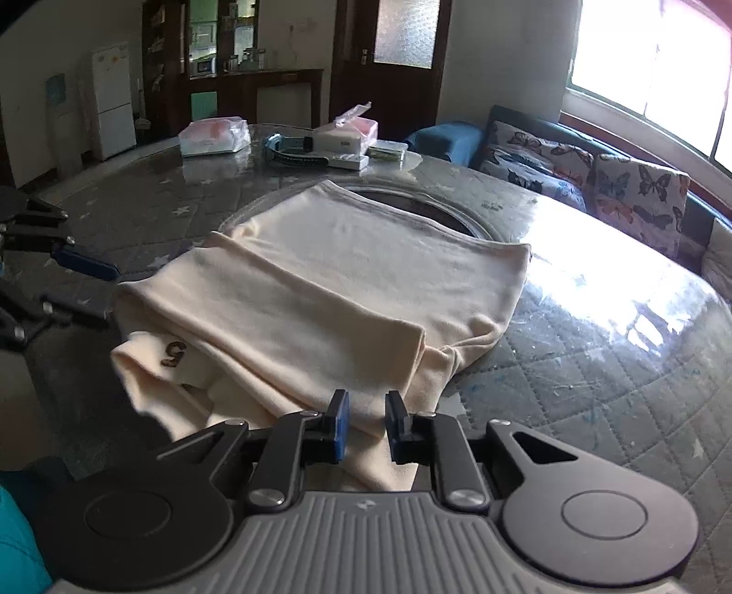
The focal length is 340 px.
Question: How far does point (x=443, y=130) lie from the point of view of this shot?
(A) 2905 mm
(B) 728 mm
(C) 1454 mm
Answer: (C)

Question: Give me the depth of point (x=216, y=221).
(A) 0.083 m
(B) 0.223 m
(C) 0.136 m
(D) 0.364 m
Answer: (D)

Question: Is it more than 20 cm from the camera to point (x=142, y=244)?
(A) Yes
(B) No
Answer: (A)

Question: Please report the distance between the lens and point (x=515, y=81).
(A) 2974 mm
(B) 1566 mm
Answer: (B)

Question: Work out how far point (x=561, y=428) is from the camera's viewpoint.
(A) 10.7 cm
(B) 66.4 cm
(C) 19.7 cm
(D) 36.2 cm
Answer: (C)

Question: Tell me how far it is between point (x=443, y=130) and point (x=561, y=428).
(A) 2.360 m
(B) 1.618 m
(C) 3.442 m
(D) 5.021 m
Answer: (B)

